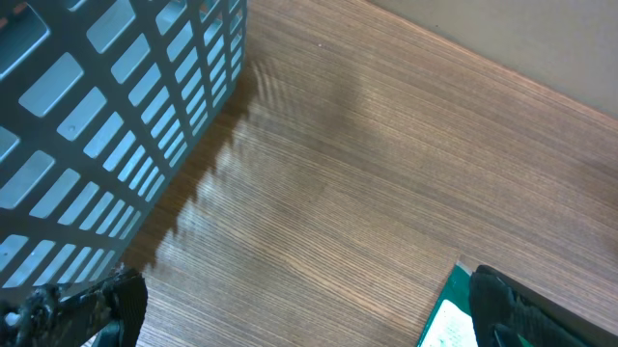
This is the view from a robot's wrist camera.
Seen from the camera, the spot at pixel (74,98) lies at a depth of 0.138 meters.
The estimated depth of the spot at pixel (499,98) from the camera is 0.421 meters.
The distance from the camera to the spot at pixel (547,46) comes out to 0.397 meters.
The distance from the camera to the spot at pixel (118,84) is 0.160 meters.
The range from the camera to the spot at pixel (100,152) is 0.172 meters.
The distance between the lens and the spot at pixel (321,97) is 0.388 meters.
